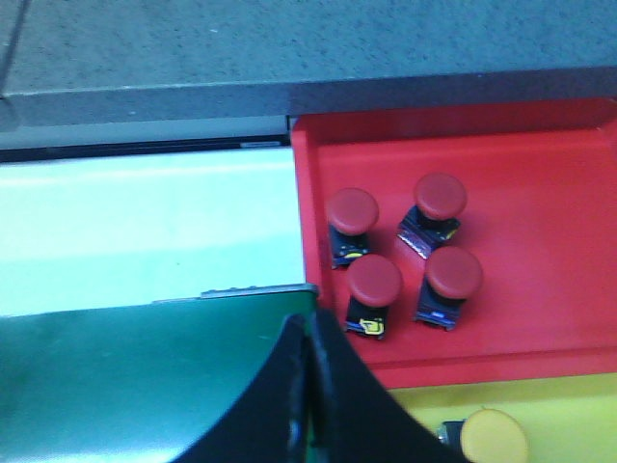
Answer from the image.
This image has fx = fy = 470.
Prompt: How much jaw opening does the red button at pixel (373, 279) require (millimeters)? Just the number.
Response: 36

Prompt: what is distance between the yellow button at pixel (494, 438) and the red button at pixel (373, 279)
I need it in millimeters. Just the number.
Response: 114

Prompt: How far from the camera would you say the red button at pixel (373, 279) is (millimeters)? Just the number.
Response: 317

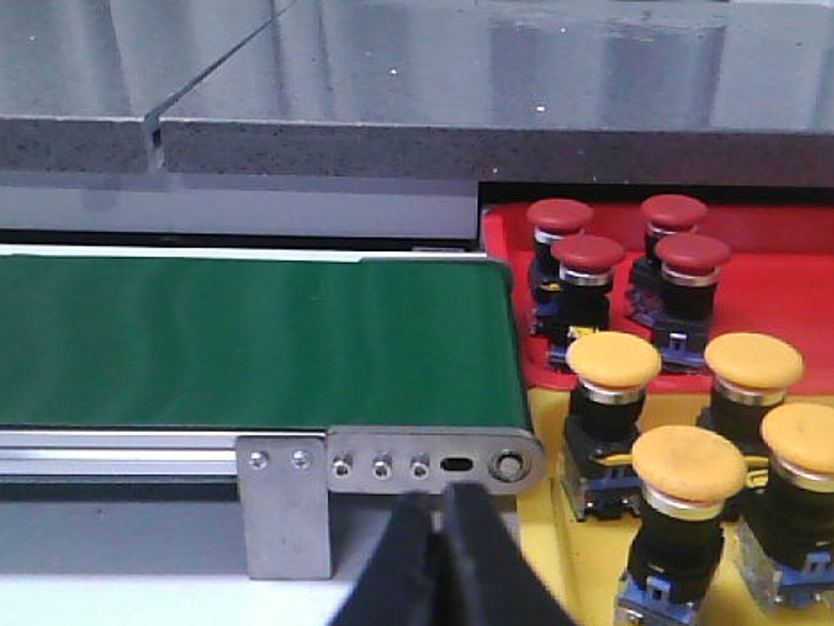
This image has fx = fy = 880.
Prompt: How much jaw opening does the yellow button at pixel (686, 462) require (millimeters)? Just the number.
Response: 36

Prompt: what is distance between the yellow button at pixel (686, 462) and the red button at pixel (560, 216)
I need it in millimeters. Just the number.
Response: 225

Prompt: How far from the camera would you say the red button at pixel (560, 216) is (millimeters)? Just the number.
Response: 495

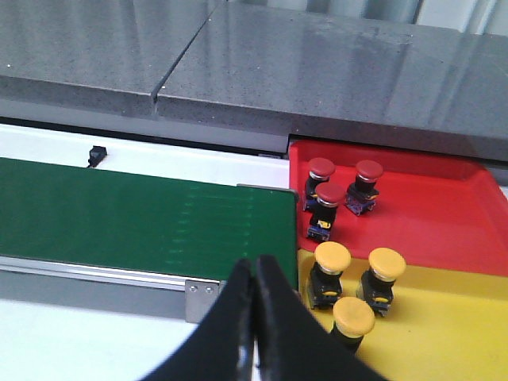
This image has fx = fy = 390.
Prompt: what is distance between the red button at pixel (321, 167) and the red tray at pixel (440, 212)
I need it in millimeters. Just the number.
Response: 210

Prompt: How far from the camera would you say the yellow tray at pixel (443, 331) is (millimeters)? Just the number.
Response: 435

